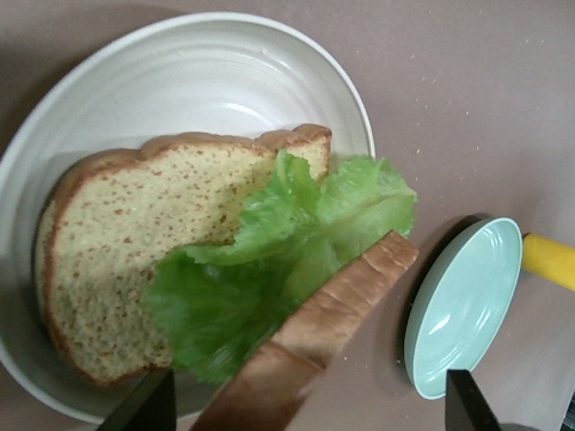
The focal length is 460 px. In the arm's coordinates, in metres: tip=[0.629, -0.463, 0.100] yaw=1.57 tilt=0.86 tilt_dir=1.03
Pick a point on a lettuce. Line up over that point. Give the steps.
Lettuce: at (268, 266)
Spot straight below the gripper: (204, 290)
Error right in the image ≈ 0.029 m
Error up in the image ≈ 0.003 m
Image right, in the arm's axes = (cos(yaw), sin(yaw)) = (cos(1.57), sin(1.57)) = (0.001, 1.000)
Image up, in the arm's axes = (-sin(yaw), cos(yaw)) = (-1.000, 0.001)
Move = error right × image right + error up × image up = 0.029 × (0.001, 1.000) + 0.003 × (-1.000, 0.001) = (-0.003, 0.029) m
Target = tip + move = (0.629, -0.463) + (-0.003, 0.029) = (0.626, -0.434) m
Distance to move = √((-0.003)² + 0.029²) = 0.029 m
Lined up before moving (within 0.02 m)? 0.029 ≥ 0.02, so no
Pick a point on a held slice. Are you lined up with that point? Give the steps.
Held slice: at (291, 367)
Spot straight below the gripper: (204, 290)
Error right in the image ≈ -0.012 m (measured in the arm's xy plane; from this camera angle, the point appears right of the landing spot)
Error up in the image ≈ 0.018 m (measured in the arm's xy plane; from this camera angle, the point appears below the landing spot)
Image right, in the arm's axes = (cos(yaw), sin(yaw)) = (cos(1.57), sin(1.57)) = (0.001, 1.000)
Image up, in the arm's axes = (-sin(yaw), cos(yaw)) = (-1.000, 0.001)
Move = error right × image right + error up × image up = -0.012 × (0.001, 1.000) + 0.018 × (-1.000, 0.001) = (-0.018, -0.012) m
Target = tip + move = (0.629, -0.463) + (-0.018, -0.012) = (0.611, -0.475) m
Distance to move = √((-0.018)² + (-0.012)²) = 0.022 m
Lined up (within 0.02 m)? 0.022 ≥ 0.02, so no
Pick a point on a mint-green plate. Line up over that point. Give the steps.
Mint-green plate: at (464, 308)
Spot straight below the gripper: (204, 290)
Error right in the image ≈ 0.303 m
Error up in the image ≈ -0.216 m
Image right, in the arm's axes = (cos(yaw), sin(yaw)) = (cos(1.57), sin(1.57)) = (0.001, 1.000)
Image up, in the arm's axes = (-sin(yaw), cos(yaw)) = (-1.000, 0.001)
Move = error right × image right + error up × image up = 0.303 × (0.001, 1.000) + (-0.216) × (-1.000, 0.001) = (0.216, 0.303) m
Target = tip + move = (0.629, -0.463) + (0.216, 0.303) = (0.845, -0.160) m
Distance to move = √(0.216² + 0.303²) = 0.372 m
Lined up before moving (within 0.02 m)? 0.372 ≥ 0.02, so no
